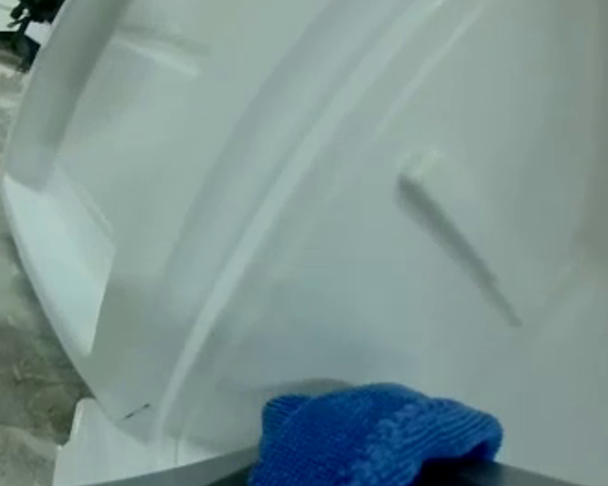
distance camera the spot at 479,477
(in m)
0.050 m

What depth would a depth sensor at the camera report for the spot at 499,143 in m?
0.083 m

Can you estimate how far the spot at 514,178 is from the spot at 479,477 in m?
0.099 m

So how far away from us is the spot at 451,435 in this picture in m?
0.058 m

